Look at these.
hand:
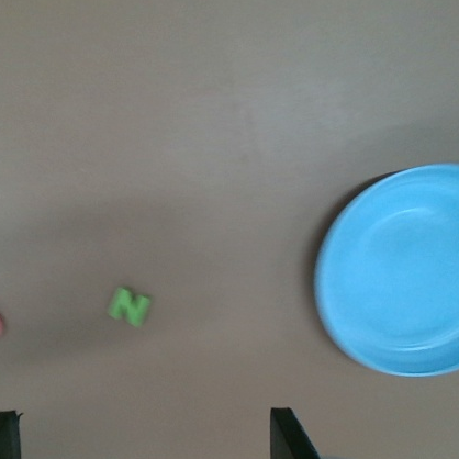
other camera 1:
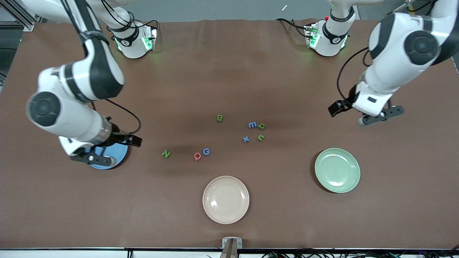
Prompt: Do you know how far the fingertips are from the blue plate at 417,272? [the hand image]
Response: about 34.1 centimeters

